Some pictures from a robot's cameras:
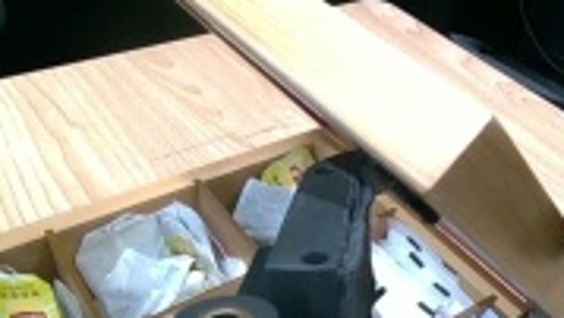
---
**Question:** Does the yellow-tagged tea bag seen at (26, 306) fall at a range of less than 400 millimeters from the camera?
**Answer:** Yes.

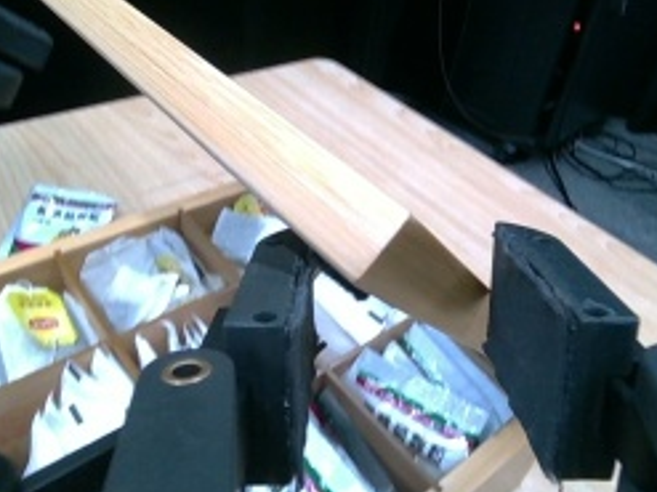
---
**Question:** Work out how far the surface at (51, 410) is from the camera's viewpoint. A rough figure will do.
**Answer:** Roughly 243 millimeters.

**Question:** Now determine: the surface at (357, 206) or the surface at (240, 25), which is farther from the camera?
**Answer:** I'd go with the surface at (240, 25).

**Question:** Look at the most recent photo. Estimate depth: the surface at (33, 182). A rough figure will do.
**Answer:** 468 millimeters or so.

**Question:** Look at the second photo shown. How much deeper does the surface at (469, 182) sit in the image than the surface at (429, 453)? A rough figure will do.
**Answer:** That's about 284 millimeters.

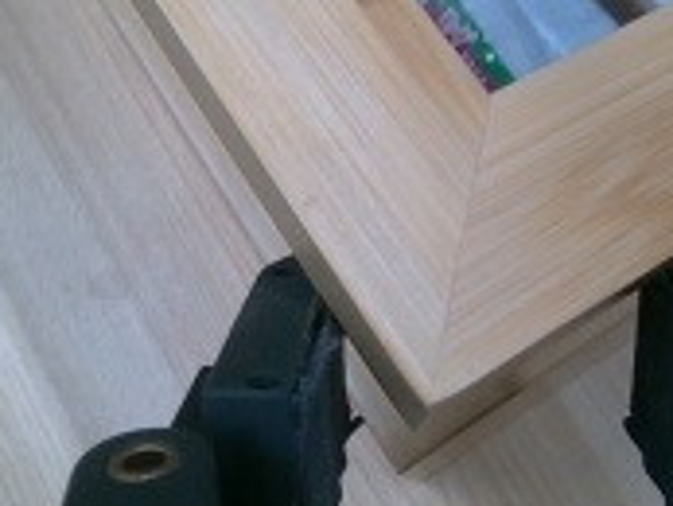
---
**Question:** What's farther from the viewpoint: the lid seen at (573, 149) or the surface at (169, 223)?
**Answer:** That would be the surface at (169, 223).

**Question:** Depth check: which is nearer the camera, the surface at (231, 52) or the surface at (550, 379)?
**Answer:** The nearer one is the surface at (231, 52).

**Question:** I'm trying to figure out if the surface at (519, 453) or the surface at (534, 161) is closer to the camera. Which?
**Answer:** The surface at (534, 161) is closer.

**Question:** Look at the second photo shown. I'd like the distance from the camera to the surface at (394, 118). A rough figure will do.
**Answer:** That's 608 millimeters.

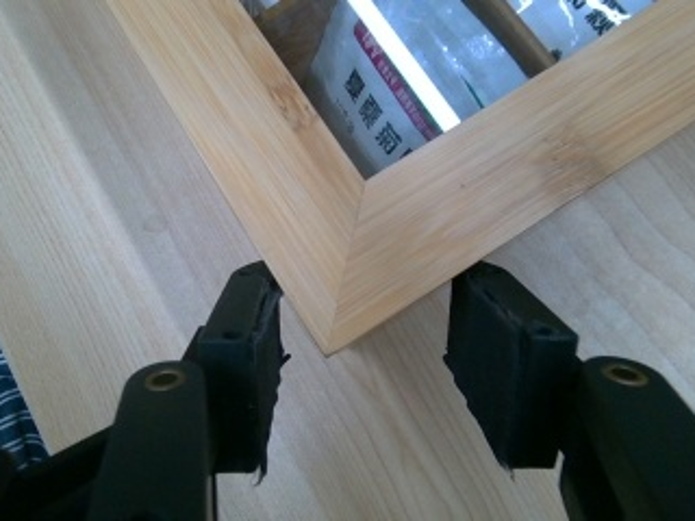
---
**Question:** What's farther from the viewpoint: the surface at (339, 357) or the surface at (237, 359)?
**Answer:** The surface at (339, 357) lies farther out.

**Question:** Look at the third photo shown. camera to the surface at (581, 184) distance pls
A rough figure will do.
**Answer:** Approximately 83 millimeters.

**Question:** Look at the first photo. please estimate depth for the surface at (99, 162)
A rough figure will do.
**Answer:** It's about 487 millimeters away.

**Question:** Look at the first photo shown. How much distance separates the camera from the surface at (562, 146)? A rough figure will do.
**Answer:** About 502 millimeters.

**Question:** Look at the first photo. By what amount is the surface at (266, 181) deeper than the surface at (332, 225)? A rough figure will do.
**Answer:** That's about 282 millimeters.

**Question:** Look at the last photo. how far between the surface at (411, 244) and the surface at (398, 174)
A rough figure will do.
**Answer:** About 13 millimeters.

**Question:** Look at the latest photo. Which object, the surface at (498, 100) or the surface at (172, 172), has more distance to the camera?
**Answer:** That's the surface at (172, 172).

